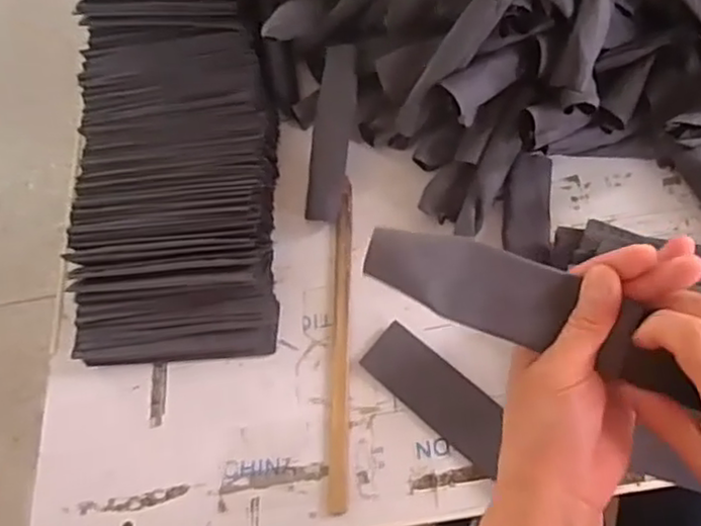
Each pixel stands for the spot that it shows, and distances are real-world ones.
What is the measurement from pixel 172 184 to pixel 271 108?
114mm

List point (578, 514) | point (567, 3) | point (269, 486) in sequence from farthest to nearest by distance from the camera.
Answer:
point (269, 486) > point (567, 3) > point (578, 514)

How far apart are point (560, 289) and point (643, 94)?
264 mm

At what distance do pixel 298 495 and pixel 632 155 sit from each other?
380 millimetres

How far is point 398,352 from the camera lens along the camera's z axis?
0.547m

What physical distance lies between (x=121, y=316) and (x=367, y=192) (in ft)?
0.719

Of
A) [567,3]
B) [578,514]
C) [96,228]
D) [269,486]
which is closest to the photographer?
[578,514]

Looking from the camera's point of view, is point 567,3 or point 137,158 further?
point 137,158

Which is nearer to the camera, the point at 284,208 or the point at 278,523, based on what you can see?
the point at 278,523

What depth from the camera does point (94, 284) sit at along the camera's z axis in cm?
59.4

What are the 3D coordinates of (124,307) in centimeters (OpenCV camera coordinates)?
(-17.3, 3.3, 59.2)

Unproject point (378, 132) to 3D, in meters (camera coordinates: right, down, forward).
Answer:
(0.028, -0.117, 0.610)

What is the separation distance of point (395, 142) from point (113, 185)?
0.774 ft

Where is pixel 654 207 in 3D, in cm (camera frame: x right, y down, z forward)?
(25.8, -4.6, 54.3)

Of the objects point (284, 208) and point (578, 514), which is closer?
point (578, 514)

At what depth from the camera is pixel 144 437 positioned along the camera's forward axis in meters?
0.570

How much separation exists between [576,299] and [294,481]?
28.3 cm

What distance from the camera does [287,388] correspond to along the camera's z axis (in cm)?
55.9

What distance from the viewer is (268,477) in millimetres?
540

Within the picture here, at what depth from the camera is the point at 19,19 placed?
6.659 feet

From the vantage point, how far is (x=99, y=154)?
615 mm

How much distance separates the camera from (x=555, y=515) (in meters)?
0.324

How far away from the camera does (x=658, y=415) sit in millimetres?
329
